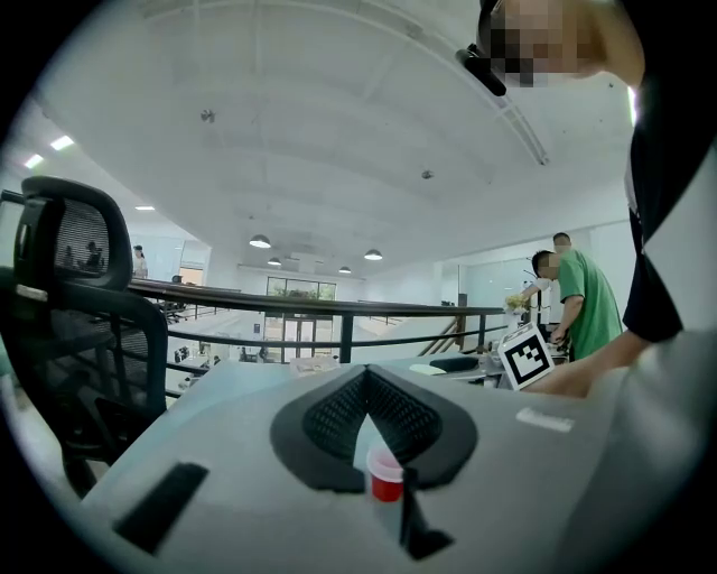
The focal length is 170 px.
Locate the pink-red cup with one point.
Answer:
(384,477)

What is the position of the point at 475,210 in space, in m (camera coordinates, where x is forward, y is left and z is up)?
(3.163, -2.511, 1.654)

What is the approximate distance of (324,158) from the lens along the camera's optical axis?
277.0 cm

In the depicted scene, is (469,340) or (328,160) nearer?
(328,160)

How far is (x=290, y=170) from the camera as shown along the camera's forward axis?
120.03 inches

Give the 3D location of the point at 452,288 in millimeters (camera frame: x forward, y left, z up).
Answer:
(5206, -2969, -128)

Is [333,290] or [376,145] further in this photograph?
[333,290]

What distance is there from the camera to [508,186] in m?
2.432

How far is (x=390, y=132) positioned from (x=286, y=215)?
3.838 metres

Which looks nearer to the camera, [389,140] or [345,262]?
[389,140]

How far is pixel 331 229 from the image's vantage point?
5593 millimetres

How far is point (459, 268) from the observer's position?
5.080m

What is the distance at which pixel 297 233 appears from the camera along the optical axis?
5663mm

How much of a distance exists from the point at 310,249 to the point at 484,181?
18.347 feet

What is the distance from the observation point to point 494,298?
4169 millimetres

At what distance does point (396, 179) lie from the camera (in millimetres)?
3257

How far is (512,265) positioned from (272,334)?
9255 mm

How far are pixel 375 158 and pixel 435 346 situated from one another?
150.17 inches
